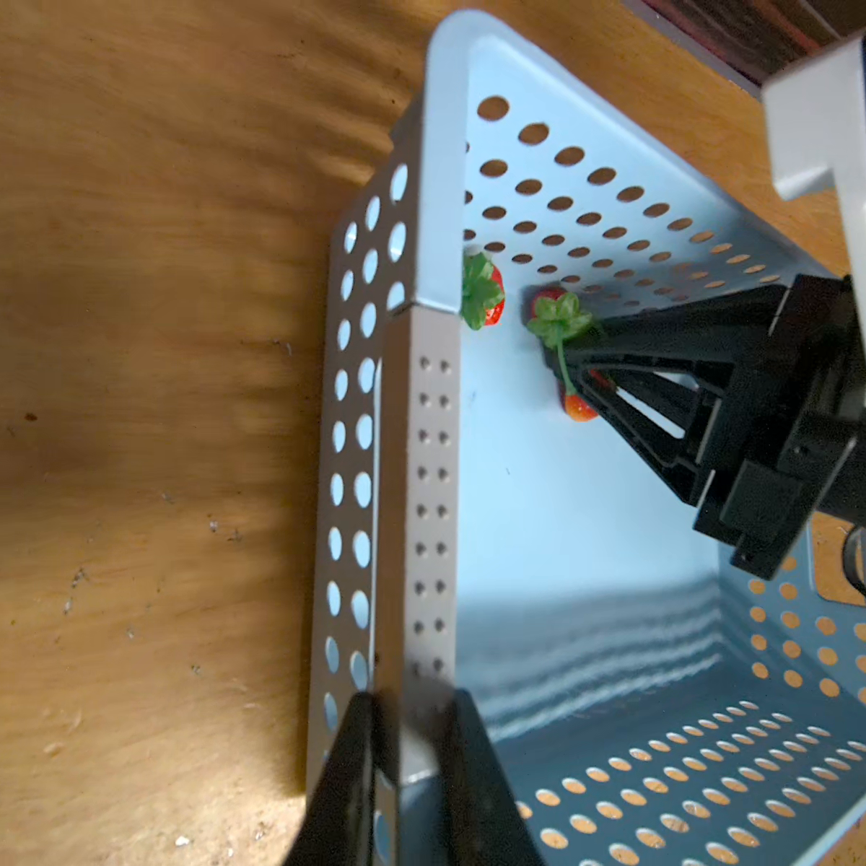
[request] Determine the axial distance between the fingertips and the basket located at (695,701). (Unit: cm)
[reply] 10.2
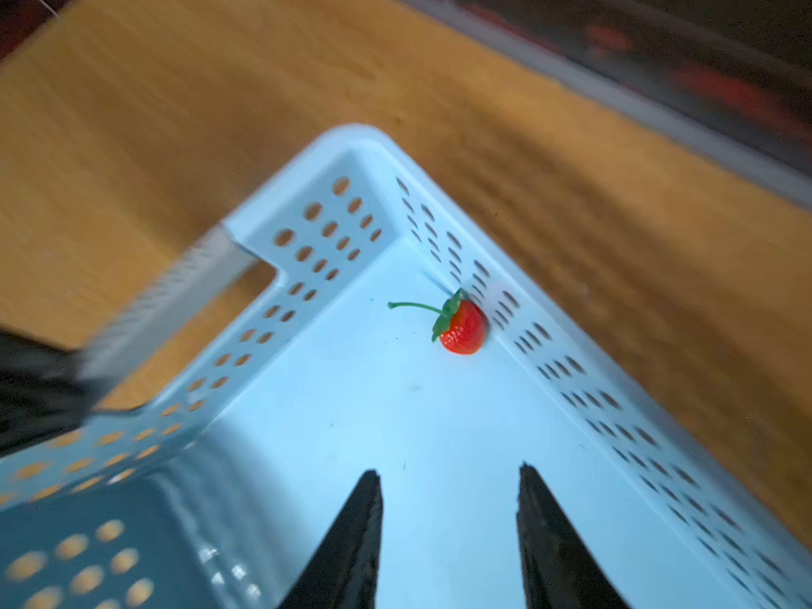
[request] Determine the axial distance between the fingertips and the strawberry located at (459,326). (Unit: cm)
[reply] 10.1
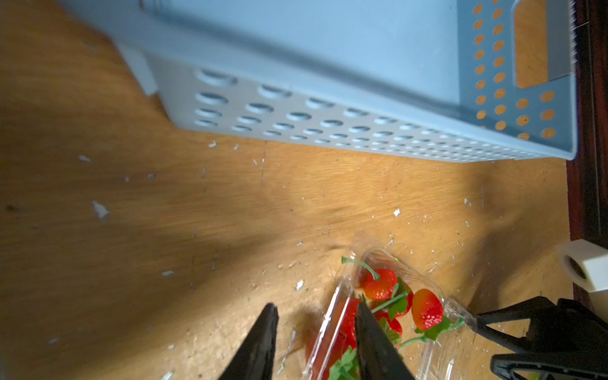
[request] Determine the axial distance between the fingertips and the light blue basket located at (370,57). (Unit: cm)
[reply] 13.1
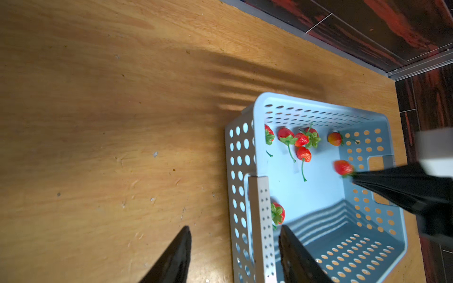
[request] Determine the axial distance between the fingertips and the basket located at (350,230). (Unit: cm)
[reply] 13.7
